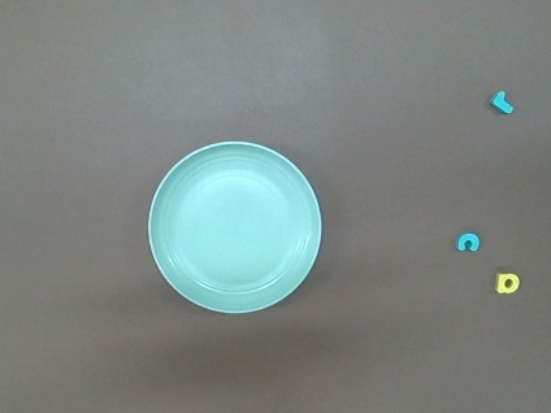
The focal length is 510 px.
Edge to edge, the green plate spans 0.195 m.
